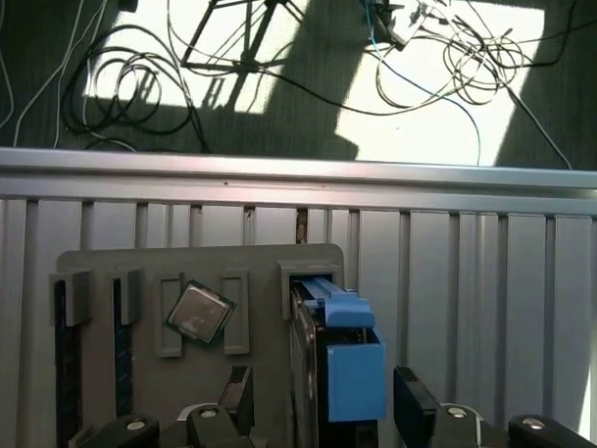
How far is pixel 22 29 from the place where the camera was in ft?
3.710

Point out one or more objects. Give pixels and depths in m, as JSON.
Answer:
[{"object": "grey holder", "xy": [274, 259], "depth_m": 0.285}, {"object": "processor chip", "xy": [197, 311], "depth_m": 0.269}, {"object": "blue-railed disk", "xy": [342, 314], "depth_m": 0.133}, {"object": "slatted metal desk", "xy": [499, 284], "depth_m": 0.304}]

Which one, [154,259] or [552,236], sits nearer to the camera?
[154,259]

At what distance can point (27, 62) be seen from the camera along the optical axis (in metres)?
1.128

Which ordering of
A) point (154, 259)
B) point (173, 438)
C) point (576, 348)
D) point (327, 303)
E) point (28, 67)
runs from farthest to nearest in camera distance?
point (28, 67), point (576, 348), point (154, 259), point (327, 303), point (173, 438)

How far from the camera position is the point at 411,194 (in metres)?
0.303

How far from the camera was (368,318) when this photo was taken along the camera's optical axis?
5.17 inches

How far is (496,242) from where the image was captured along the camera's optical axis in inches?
12.00

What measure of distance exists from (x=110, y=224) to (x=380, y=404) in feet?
0.780

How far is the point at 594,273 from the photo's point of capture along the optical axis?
30.8cm

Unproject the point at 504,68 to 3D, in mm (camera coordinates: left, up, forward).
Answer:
(-643, 487, 1198)

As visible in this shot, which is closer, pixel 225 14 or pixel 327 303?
pixel 327 303

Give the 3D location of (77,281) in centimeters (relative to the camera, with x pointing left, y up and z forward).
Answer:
(14.9, -3.9, 26.1)

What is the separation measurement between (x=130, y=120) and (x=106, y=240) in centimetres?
96.7

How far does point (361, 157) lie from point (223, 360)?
97.0 cm

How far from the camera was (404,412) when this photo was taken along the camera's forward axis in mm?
124

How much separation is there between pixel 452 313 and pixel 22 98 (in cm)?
130.8

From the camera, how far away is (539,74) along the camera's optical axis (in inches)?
47.28
